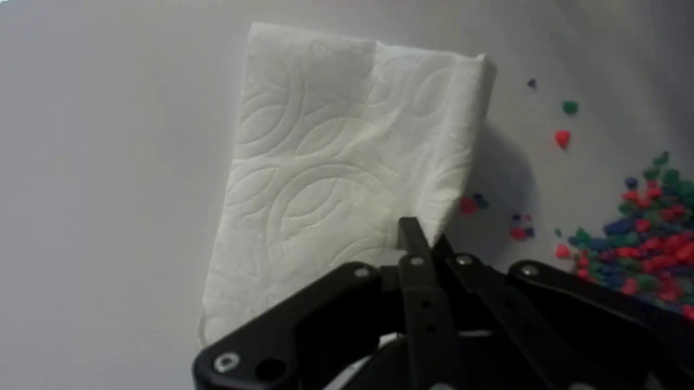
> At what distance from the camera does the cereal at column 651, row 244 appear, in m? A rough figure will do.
Maybe 0.17 m.
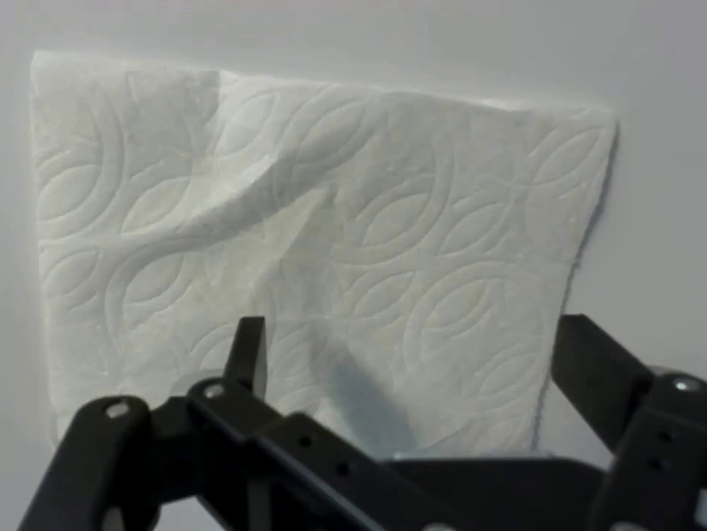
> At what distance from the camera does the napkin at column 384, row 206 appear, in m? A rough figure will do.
Maybe 0.18 m.
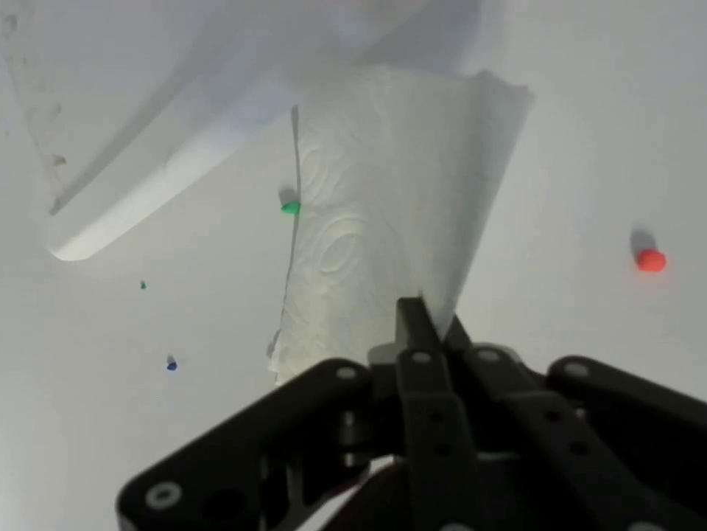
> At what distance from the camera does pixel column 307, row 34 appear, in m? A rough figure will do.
Maybe 0.23 m.
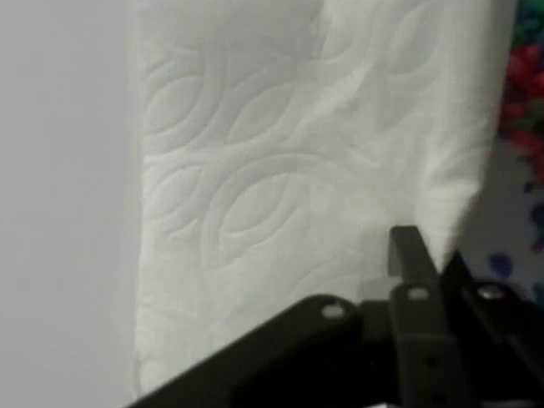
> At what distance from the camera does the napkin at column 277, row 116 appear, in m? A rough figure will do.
Maybe 0.16 m.
